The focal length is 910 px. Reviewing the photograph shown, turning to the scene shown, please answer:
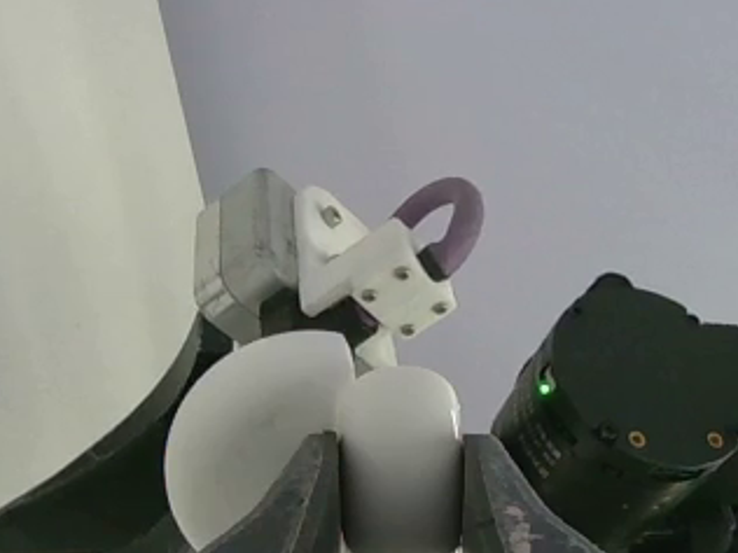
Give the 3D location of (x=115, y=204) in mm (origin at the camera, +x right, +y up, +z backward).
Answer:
(-153, 43, -564)

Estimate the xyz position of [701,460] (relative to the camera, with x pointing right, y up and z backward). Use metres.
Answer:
(0.081, -0.045, -0.215)

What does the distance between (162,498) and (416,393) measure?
17.6 cm

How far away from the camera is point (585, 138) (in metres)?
0.80

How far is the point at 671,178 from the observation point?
0.80 m

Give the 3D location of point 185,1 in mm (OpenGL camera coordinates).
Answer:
(-154, 232, -791)

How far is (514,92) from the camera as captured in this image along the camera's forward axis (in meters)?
0.79

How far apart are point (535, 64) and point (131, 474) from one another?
598 mm

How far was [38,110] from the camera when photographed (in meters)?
0.48

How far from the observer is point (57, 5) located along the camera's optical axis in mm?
528

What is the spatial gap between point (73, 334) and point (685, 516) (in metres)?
0.32

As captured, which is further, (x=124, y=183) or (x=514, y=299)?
(x=514, y=299)

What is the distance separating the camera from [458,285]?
83.5 cm

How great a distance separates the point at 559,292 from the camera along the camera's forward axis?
829mm

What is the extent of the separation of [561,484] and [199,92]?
64.4cm

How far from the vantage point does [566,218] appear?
81.4 cm

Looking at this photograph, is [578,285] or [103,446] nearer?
[103,446]

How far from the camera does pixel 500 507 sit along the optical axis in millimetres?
105

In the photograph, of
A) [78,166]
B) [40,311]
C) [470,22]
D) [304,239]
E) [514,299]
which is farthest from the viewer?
[514,299]

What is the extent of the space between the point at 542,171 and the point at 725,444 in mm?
605

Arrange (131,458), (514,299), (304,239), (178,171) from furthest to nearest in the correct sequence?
1. (514,299)
2. (178,171)
3. (131,458)
4. (304,239)

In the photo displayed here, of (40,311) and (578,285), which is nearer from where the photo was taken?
(40,311)

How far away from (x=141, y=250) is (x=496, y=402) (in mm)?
398
